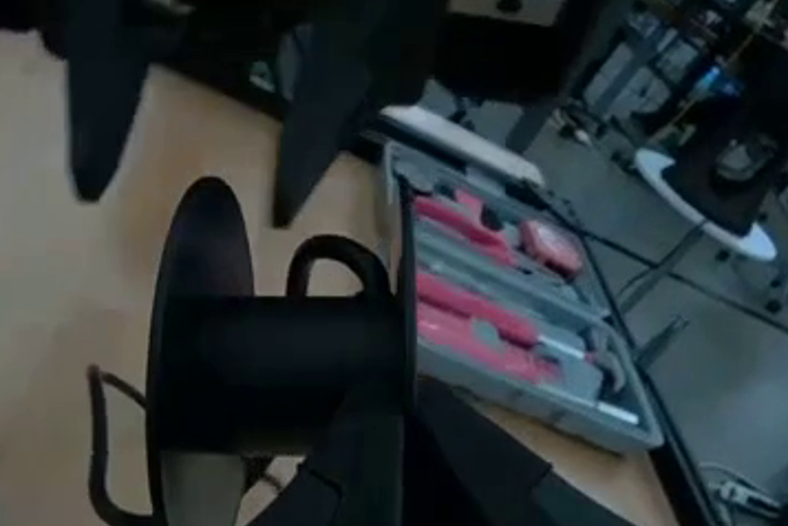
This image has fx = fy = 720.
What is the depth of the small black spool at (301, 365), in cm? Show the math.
Real size ≈ 4.2 cm
Endpoints: (148, 365), (409, 365)
Size in pixels = 409 − 148 = 261 px
Distance from the camera = focal length × real size / size in pixels = 720 × 4.2 / 261 = 11.6 cm
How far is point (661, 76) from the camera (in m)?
3.959
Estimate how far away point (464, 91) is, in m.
0.211
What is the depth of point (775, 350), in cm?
312.6
